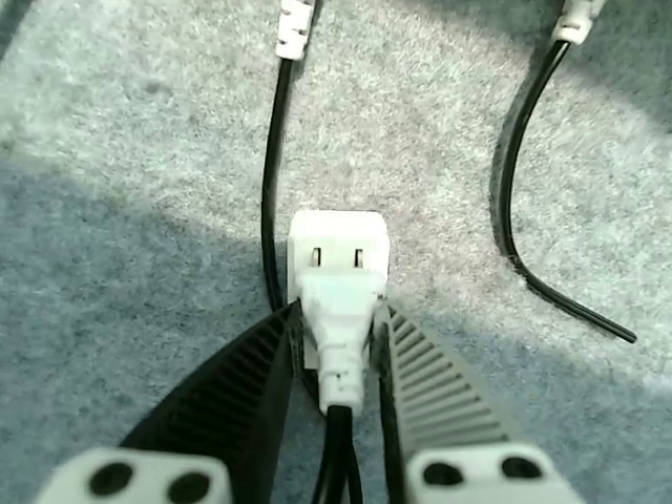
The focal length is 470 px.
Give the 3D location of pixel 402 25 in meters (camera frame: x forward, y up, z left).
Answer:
(0.111, 0.053, -0.015)

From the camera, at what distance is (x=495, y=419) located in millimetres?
86

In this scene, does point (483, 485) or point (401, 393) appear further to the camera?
point (401, 393)

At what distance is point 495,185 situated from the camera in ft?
0.42

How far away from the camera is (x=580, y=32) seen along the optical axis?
0.370 ft

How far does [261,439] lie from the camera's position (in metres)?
0.09

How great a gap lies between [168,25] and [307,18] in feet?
0.10

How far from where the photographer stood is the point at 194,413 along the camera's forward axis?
90 mm

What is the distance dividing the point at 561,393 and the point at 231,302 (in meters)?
0.11

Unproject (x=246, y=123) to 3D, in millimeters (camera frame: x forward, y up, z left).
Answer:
(119, 32, 23)

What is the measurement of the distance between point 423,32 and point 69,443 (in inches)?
6.66

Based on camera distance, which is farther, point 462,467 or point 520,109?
point 520,109

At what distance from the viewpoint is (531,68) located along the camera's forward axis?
0.12m

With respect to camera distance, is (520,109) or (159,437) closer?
(159,437)

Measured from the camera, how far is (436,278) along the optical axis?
5.43 inches

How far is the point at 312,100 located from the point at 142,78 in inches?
1.61

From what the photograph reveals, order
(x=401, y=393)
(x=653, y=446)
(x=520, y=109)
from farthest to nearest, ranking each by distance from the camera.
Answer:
(x=653, y=446) → (x=520, y=109) → (x=401, y=393)

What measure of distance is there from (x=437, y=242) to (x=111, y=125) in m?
0.09

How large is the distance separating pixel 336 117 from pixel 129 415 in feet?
0.39

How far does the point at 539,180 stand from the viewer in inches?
4.99

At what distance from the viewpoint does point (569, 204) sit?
13.0 centimetres

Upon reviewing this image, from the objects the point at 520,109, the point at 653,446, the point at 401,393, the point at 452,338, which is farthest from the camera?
the point at 653,446

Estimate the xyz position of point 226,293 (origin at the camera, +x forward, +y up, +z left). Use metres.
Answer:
(0.139, -0.012, 0.032)
